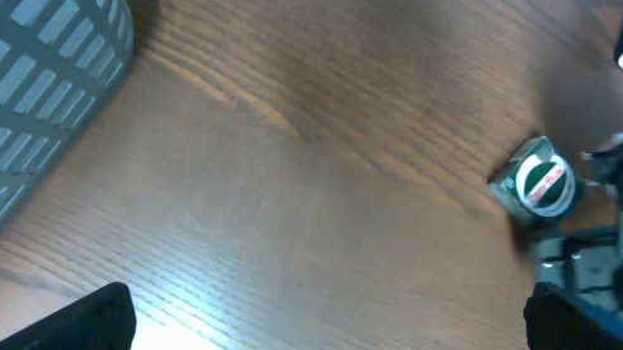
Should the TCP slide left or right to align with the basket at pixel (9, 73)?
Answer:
Left.
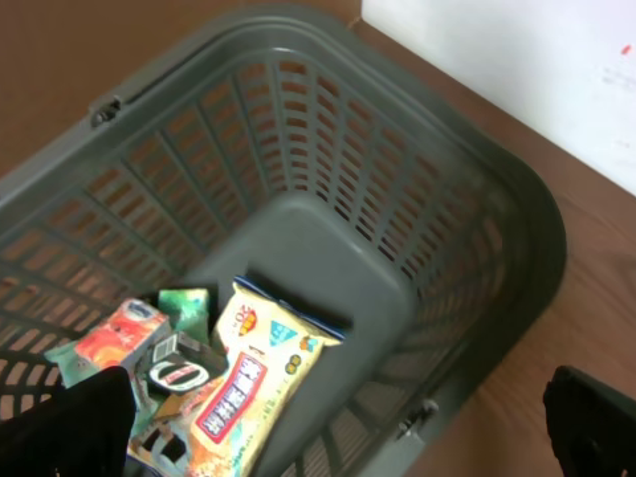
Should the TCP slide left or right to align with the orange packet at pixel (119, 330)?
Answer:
Left.
